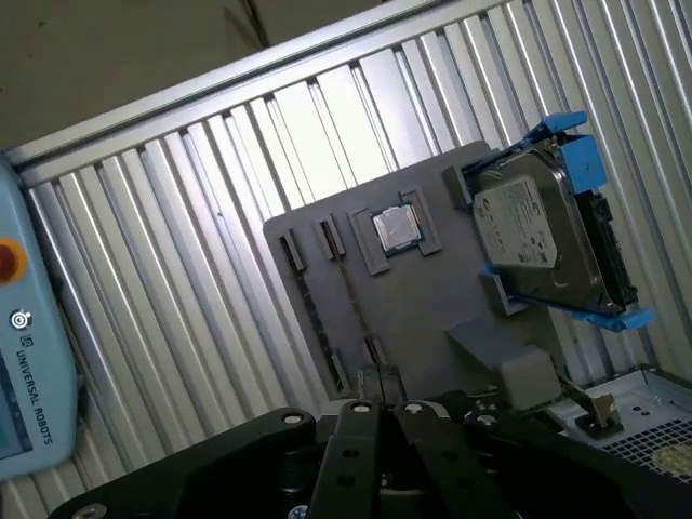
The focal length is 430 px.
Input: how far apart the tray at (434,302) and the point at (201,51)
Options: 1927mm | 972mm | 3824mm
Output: 972mm
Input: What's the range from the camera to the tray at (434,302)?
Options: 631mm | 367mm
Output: 367mm
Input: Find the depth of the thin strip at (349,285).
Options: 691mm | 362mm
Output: 362mm
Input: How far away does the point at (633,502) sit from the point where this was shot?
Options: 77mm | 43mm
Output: 77mm
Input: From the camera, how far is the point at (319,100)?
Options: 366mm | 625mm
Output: 366mm
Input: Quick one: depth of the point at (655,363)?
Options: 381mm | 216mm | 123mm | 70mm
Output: 381mm
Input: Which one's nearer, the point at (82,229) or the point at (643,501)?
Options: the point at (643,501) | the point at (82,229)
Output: the point at (643,501)
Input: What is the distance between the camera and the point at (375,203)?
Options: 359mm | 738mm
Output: 359mm
